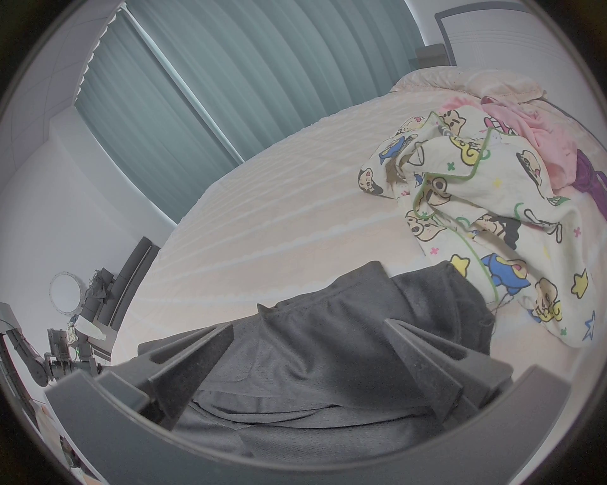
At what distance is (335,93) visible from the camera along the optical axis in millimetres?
937

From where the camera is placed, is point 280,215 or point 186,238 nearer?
point 280,215

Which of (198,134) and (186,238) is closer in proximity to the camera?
(186,238)

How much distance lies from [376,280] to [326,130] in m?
0.680

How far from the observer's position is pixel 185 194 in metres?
1.705

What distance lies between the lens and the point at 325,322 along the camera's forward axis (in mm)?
132

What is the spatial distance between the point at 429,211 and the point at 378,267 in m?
0.096

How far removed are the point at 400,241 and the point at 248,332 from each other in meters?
0.196

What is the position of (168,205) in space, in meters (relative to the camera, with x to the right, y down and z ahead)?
(-1.841, -0.506, 1.809)

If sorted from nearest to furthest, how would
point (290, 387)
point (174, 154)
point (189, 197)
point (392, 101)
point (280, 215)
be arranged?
1. point (290, 387)
2. point (280, 215)
3. point (392, 101)
4. point (174, 154)
5. point (189, 197)

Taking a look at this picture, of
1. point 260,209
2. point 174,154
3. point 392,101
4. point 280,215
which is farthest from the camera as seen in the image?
point 174,154

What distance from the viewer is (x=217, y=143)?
126.0 centimetres

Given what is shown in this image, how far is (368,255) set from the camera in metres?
0.171

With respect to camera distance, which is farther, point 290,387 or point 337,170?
point 337,170

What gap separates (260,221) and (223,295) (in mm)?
168

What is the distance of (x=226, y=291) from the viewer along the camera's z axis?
25.2cm

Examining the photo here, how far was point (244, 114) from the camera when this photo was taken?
107.3cm

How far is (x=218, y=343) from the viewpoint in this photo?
0.071m

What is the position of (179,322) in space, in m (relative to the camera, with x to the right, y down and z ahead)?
(-0.258, 0.166, 0.269)

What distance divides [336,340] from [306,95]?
1.444 meters

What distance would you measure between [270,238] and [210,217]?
0.451m

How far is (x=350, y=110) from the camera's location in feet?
2.258

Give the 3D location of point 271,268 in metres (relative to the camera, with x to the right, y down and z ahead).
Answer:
(-0.046, 0.037, 0.235)
